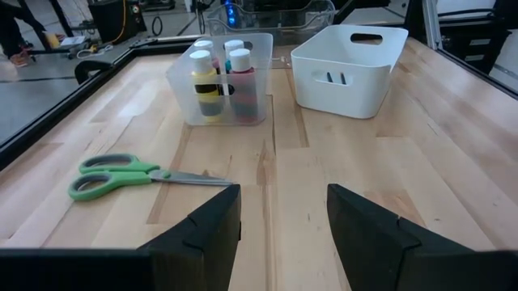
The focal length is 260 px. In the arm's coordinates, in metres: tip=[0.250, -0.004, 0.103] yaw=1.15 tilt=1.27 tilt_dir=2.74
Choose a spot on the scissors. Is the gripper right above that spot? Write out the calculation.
Scissors: pixel (112, 170)
Spot straight below the gripper: below the image
Error right in the image ≈ -0.198 m
Error up in the image ≈ 0.157 m
Image right, in the arm's axes = (cos(yaw), sin(yaw)) = (cos(1.15), sin(1.15)) = (0.408, 0.913)
Image up, in the arm's axes = (-sin(yaw), cos(yaw)) = (-0.913, 0.408)
Move = error right * image right + error up * image up = -0.198 * (0.408, 0.913) + 0.157 * (-0.913, 0.408) = (-0.224, -0.117) m
Target = tip + move = (0.250, -0.004) + (-0.224, -0.117) = (0.026, -0.121) m
Distance to move = sqrt((-0.224)^2 + (-0.117)^2) = 0.253 m
Lined up (within 0.02 m)? 0.253 >= 0.02, so no
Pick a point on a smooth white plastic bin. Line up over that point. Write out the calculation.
Smooth white plastic bin: pixel (353, 100)
Spot straight below the gripper: below the image
Error right in the image ≈ 0.109 m
Error up in the image ≈ 0.248 m
Image right, in the arm's axes = (cos(yaw), sin(yaw)) = (cos(1.15), sin(1.15)) = (0.408, 0.913)
Image up, in the arm's axes = (-sin(yaw), cos(yaw)) = (-0.913, 0.408)
Move = error right * image right + error up * image up = 0.109 * (0.408, 0.913) + 0.248 * (-0.913, 0.408) = (-0.182, 0.201) m
Target = tip + move = (0.250, -0.004) + (-0.182, 0.201) = (0.068, 0.197) m
Distance to move = sqrt((-0.182)^2 + 0.201^2) = 0.271 m
Lined up before the move (within 0.02 m)? 0.271 >= 0.02, so no
